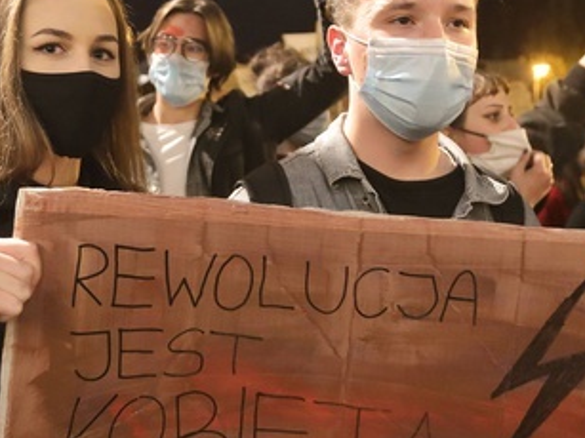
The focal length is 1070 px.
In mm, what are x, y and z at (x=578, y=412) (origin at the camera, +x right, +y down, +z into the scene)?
(495, 337, 1943)

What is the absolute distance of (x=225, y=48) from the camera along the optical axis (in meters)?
4.43

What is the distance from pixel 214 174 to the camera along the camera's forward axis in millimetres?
4249

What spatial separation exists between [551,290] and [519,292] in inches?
2.3

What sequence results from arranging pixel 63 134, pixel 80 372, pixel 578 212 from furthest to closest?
pixel 578 212 > pixel 63 134 > pixel 80 372

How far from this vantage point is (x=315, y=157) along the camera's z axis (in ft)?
7.23

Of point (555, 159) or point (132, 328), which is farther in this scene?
point (555, 159)

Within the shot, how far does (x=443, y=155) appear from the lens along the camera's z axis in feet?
7.67

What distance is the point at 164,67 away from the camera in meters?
4.30

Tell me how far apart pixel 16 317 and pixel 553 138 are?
2768mm

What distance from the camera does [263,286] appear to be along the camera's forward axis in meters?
1.81

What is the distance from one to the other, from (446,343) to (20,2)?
1.05 m

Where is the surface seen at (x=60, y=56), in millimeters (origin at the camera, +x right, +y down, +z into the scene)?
(-465, -327, 2100)

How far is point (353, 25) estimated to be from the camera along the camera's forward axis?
89.0 inches

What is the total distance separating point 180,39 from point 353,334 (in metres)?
2.71

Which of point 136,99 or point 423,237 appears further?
point 136,99

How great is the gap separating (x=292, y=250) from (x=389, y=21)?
0.63 metres

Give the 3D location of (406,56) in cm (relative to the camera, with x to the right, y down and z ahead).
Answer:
(23, -32, 215)

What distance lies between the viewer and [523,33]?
4327 cm

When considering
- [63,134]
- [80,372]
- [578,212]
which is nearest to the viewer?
[80,372]

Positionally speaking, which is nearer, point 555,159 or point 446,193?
point 446,193

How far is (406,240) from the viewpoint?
1.84 m

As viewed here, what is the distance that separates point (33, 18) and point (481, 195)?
0.96 metres
